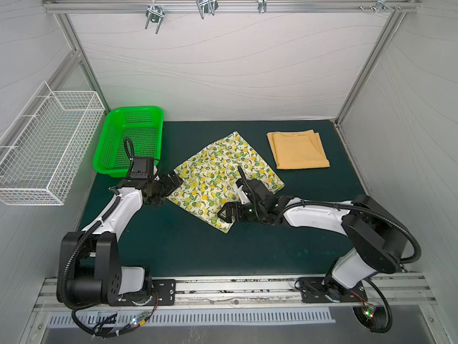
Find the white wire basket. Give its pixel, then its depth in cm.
(34, 161), 69.0 cm
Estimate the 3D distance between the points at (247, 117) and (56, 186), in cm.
89.9
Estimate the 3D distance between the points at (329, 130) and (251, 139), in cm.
41.8
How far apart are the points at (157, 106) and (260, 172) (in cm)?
60.7
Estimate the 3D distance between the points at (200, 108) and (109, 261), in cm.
88.1
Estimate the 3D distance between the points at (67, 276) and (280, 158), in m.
0.862
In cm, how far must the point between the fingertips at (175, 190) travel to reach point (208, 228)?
18.9
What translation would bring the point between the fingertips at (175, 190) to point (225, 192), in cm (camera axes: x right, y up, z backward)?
19.0, -2.4, -6.3
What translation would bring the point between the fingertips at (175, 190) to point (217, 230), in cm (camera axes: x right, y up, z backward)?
15.8, -14.3, 1.9
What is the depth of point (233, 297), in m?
0.745
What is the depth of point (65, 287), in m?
0.417
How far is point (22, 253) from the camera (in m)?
0.687
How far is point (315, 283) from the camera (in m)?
0.767
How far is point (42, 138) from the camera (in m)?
0.734
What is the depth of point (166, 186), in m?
0.797
